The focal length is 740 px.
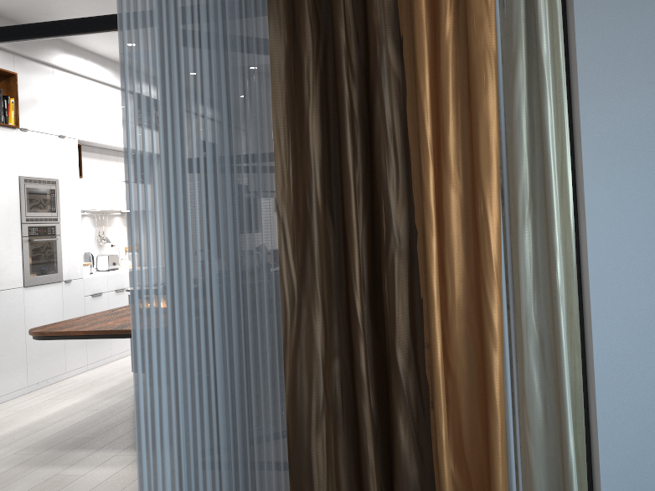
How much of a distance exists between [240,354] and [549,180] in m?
1.04

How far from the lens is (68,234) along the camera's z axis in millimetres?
7548

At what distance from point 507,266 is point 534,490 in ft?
2.02

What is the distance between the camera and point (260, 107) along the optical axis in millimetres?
2226

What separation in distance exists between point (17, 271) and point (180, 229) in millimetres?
5040

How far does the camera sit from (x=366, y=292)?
214 cm

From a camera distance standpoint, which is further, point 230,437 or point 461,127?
point 230,437

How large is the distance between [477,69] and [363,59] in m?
0.33

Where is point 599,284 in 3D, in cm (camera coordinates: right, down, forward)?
(77, 11, 207)

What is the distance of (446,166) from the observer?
2051 millimetres

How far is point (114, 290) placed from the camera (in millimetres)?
8387

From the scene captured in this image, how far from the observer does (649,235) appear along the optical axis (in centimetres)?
203

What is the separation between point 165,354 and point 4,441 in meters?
3.57

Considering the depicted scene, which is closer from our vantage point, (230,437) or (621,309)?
(621,309)

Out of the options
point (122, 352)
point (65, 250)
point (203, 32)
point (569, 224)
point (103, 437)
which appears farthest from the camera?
point (122, 352)

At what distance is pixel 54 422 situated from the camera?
18.8 ft

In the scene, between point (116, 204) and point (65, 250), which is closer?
point (65, 250)

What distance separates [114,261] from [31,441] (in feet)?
13.4

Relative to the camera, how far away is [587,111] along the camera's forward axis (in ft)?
6.74

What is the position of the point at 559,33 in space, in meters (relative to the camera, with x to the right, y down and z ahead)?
(0.64, -0.59, 2.01)

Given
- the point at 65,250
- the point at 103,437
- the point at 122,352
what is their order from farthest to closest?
the point at 122,352 > the point at 65,250 > the point at 103,437

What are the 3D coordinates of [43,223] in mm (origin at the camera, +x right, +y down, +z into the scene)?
(-2688, -215, 7170)

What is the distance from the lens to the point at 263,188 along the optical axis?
223 cm
